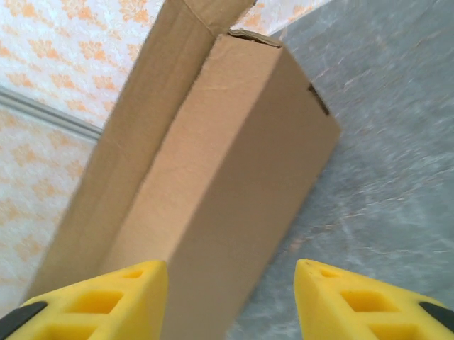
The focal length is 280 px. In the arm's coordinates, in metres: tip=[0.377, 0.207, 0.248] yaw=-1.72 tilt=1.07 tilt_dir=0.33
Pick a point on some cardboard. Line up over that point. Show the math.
Cardboard: pixel (177, 46)
Spot straight below the gripper: (392, 286)
Gap right in the image ≈ -0.041 m
Gap up in the image ≈ 0.134 m
Image right, in the arm's axes = (cos(yaw), sin(yaw)) = (cos(-1.72), sin(-1.72)) = (-0.149, -0.989)
Image up, in the arm's axes = (-sin(yaw), cos(yaw)) = (0.989, -0.149)
Move = gap right × image right + gap up × image up = -0.041 × (-0.149, -0.989) + 0.134 × (0.989, -0.149) = (0.139, 0.021) m
Goal = tip + move = (0.377, 0.207) + (0.139, 0.021) = (0.516, 0.228) m
Length of the move = √(0.139² + 0.021²) = 0.141 m
Lined up before the move (within 0.02 m)? 0.141 ≥ 0.02, so no
